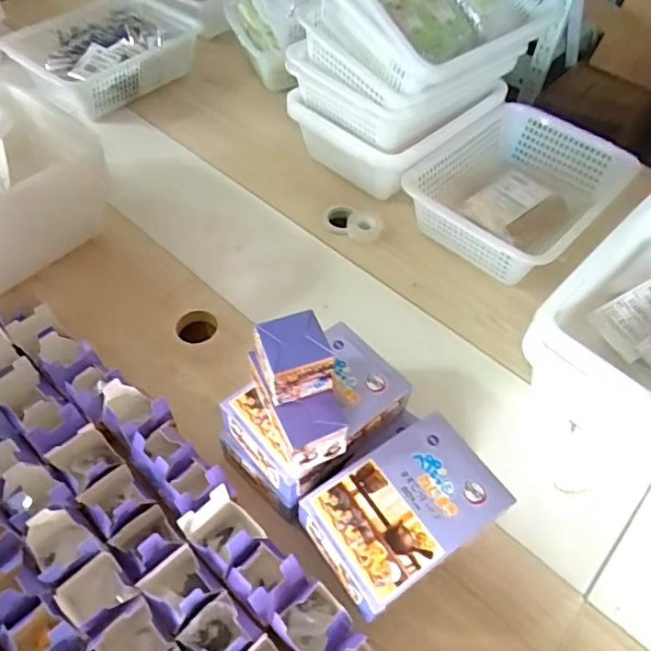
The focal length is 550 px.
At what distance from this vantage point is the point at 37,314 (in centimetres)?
70.3

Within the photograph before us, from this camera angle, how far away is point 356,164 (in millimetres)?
975

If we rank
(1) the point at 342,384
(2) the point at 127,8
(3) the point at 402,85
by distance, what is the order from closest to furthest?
(1) the point at 342,384 → (3) the point at 402,85 → (2) the point at 127,8

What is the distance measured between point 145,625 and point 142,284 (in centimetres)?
50.0

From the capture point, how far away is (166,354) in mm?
817

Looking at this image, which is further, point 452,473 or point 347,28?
point 347,28

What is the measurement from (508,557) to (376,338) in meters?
0.340

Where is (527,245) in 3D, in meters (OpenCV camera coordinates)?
(0.336, -0.134, 0.923)

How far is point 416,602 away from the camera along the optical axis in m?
0.599

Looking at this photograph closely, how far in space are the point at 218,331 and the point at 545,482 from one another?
0.488 meters

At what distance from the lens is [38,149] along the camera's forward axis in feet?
2.806

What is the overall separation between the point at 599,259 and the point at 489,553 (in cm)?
39.9

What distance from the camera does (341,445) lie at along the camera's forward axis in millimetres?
550

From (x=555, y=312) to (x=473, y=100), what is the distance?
50.0 centimetres

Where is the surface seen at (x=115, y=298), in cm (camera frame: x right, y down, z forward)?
(-34.0, -4.4, 88.4)

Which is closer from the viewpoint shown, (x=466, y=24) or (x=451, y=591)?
(x=451, y=591)

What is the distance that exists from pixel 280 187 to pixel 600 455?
0.733m

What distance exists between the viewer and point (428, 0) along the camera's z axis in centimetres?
88.5

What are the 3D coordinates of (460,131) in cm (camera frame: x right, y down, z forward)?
(23.9, -34.3, 98.0)

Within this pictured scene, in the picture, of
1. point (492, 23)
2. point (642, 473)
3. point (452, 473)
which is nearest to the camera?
point (452, 473)

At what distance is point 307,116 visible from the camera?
98.0 centimetres

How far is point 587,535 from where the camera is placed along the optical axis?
0.661m

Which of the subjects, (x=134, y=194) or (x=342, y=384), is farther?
(x=134, y=194)
